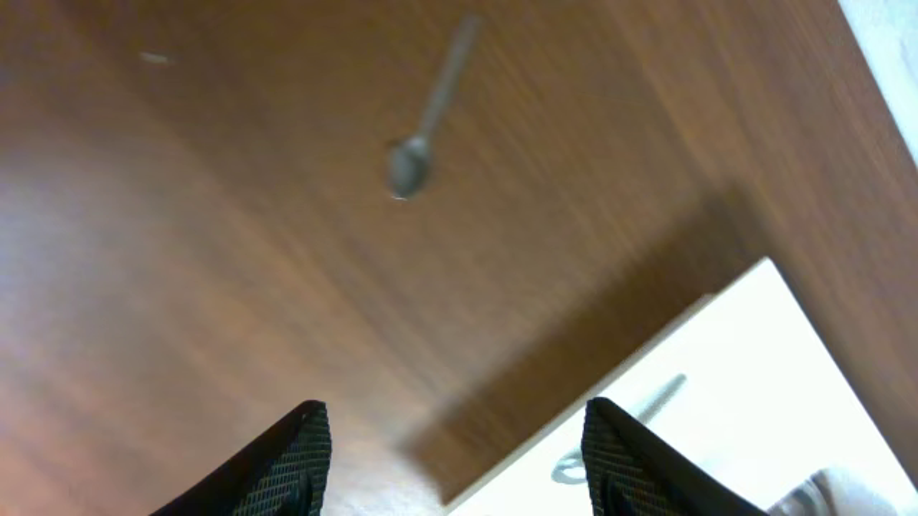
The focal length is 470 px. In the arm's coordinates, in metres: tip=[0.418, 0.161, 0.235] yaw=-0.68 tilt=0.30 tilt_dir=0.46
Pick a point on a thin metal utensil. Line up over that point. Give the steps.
Thin metal utensil: at (409, 158)
Where the gripper would land: (414, 244)
Gap right in the image ≈ -0.004 m
Gap up in the image ≈ 0.059 m
Image right, in the arm's axes = (cos(yaw), sin(yaw)) = (cos(-0.68), sin(-0.68)) = (0.778, -0.629)
Image up, in the arm's axes = (-sin(yaw), cos(yaw)) = (0.629, 0.778)
Move = gap right × image right + gap up × image up = -0.004 × (0.778, -0.629) + 0.059 × (0.629, 0.778) = (0.034, 0.048) m
Goal = tip + move = (0.418, 0.161) + (0.034, 0.048) = (0.452, 0.209) m
Length of the move = √(0.034² + 0.048²) = 0.059 m
Lined up before the move (within 0.02 m)? 0.059 ≥ 0.02, so no
